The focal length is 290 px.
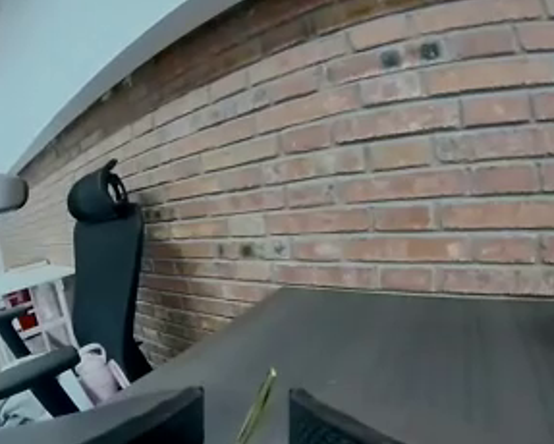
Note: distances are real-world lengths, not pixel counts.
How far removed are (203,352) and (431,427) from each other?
13.68 inches

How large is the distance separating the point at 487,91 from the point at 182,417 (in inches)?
22.98

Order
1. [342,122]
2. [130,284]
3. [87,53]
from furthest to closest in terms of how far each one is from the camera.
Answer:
[87,53] > [130,284] > [342,122]

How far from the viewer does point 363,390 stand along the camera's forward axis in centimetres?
31.7

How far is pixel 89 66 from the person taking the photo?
0.743 meters

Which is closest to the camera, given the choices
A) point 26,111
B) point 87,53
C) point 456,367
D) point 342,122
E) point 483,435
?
point 483,435

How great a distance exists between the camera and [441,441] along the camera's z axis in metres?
0.226

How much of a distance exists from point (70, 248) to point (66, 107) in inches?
30.43

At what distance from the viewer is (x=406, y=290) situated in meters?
0.535

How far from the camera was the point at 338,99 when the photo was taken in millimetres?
549

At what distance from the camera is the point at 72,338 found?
3.857 ft

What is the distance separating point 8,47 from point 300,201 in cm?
203.7

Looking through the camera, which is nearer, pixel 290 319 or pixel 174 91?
pixel 290 319

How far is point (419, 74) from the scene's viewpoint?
1.541 feet

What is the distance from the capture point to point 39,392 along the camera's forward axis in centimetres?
38.8

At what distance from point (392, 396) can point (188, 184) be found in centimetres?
69.3

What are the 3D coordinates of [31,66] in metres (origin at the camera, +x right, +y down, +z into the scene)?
(-1.112, -0.754, 1.013)

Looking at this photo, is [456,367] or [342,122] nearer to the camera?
[456,367]

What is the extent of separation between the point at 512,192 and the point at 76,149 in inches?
58.36

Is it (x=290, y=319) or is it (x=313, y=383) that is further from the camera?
(x=290, y=319)

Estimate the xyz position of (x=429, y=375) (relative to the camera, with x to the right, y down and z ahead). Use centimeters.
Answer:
(19.5, 18.8, 31.9)

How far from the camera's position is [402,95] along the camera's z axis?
491mm

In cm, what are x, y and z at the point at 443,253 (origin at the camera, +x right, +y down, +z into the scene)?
(30.1, 5.4, 49.6)
